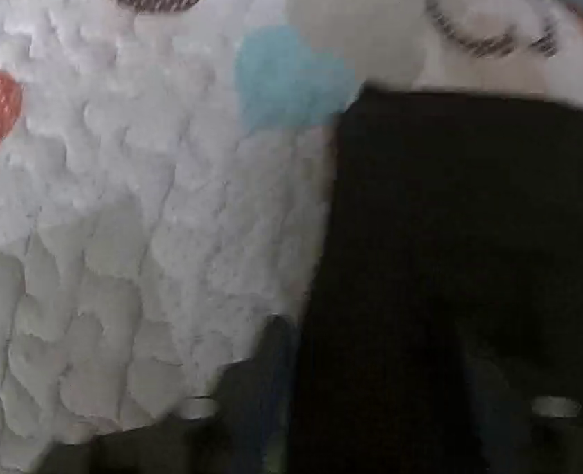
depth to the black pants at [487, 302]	124 mm
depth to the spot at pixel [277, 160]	161 mm
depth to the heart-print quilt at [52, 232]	135 mm
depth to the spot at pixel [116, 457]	73 mm
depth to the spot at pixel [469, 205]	136 mm
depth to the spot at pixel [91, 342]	128 mm
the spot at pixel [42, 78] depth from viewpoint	147 mm
